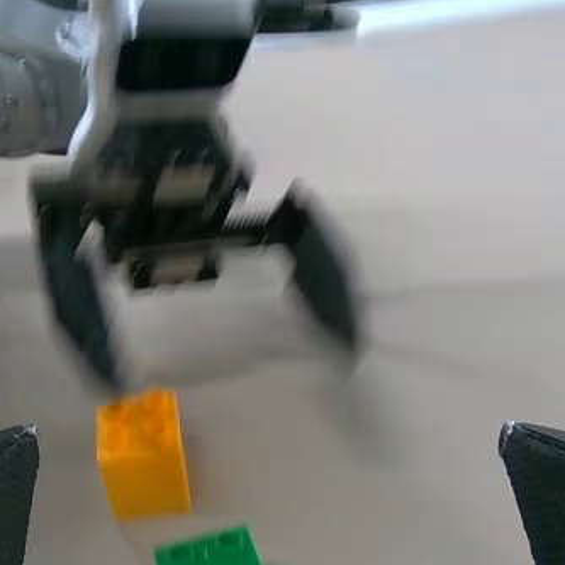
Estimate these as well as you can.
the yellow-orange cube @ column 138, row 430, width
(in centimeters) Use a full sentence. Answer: Width-wise, the yellow-orange cube @ column 138, row 430 comes in at 2.9 centimeters.
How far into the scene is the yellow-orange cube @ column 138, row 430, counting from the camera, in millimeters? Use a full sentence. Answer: Seen from the camera, the yellow-orange cube @ column 138, row 430 lies at a depth of 242 millimeters.
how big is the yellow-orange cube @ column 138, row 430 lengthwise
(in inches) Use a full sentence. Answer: End to end, the yellow-orange cube @ column 138, row 430 spans about 1.8 inches.
